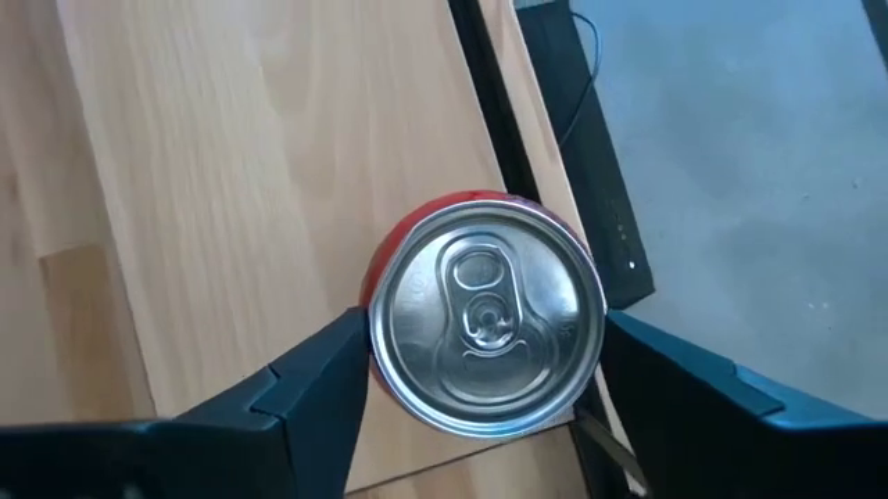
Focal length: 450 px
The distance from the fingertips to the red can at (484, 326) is 0.4in.
